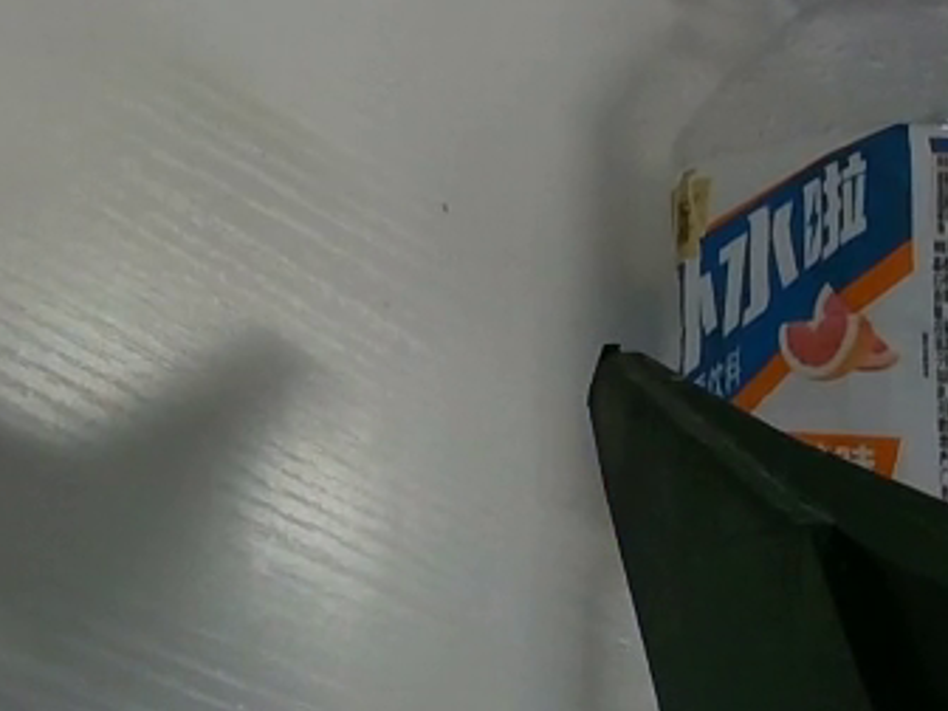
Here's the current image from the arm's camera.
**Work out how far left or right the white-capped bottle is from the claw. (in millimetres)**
right 99 mm

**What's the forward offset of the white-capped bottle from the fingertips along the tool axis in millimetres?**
38 mm

